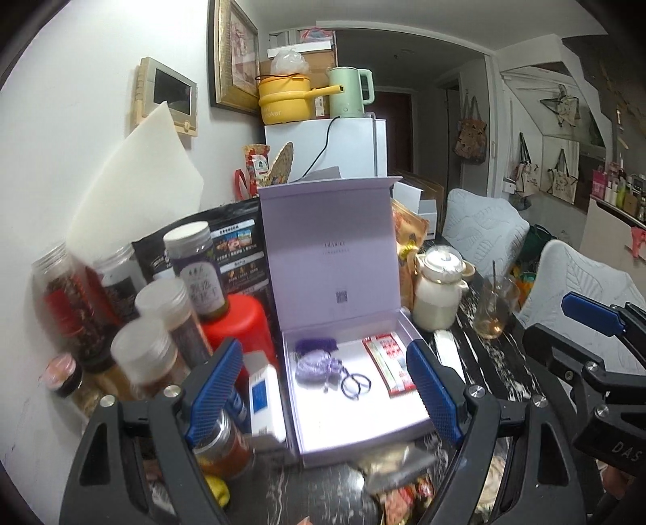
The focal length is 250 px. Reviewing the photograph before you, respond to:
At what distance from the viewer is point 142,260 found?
0.292 m

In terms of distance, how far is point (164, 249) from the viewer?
31.1 cm

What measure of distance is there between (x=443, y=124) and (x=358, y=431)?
342.9cm

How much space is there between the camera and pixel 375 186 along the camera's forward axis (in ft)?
1.292

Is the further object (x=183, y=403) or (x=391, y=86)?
(x=391, y=86)

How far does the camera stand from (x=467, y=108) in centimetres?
166.4

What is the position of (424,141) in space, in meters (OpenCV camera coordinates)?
(1.500, -1.927, 3.030)

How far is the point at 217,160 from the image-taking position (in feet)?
2.182

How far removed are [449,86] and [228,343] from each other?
11.112 ft

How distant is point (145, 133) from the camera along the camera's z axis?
30.3cm

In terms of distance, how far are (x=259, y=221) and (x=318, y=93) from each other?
72.8cm

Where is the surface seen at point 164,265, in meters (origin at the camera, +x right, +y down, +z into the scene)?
(-0.233, -0.012, 0.314)

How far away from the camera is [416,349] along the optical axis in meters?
0.100

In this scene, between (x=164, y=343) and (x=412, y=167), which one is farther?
(x=412, y=167)

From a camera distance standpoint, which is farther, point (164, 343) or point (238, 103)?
point (238, 103)

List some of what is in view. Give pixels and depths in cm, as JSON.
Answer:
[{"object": "open lilac box", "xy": [355, 428], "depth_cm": 30.0}, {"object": "purple pouch", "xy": [315, 365], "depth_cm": 37.1}, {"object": "red sachet", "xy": [389, 363], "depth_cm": 39.0}]

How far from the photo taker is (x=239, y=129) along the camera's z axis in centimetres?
82.1

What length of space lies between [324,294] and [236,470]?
30.6cm
